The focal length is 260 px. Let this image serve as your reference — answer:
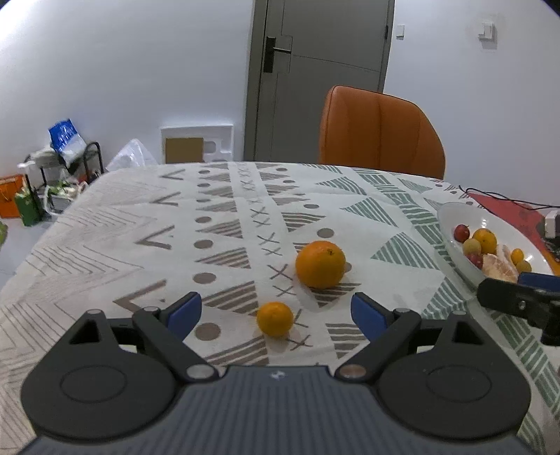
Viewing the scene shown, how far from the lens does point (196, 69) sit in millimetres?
1240

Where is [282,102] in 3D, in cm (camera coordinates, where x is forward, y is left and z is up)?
(143.6, -3.3, 79.2)

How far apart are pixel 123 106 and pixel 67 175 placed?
0.571 meters

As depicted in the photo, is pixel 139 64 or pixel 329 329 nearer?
pixel 329 329

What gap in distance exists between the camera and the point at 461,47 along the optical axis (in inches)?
28.26

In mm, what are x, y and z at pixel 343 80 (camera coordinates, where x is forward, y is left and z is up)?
(1391, -412, 958)

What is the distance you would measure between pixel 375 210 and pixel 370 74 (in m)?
1.525

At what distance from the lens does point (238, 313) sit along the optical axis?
0.182 m

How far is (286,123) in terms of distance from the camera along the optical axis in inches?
59.60

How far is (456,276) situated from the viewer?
0.229 meters

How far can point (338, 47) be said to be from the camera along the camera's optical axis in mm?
1260

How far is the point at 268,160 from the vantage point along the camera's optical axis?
1.630m

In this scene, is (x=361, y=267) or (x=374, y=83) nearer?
(x=361, y=267)

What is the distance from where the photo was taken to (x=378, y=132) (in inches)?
27.72

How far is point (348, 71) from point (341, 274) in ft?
5.272

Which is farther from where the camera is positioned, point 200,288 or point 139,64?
point 139,64

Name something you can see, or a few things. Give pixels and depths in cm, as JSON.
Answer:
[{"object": "small tangerine", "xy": [275, 319], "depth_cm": 16.4}, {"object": "rack", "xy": [59, 175], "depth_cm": 126.5}, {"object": "grey door", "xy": [317, 76], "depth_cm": 136.3}, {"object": "orange chair", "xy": [380, 135], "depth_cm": 71.0}]

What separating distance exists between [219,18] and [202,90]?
0.473m
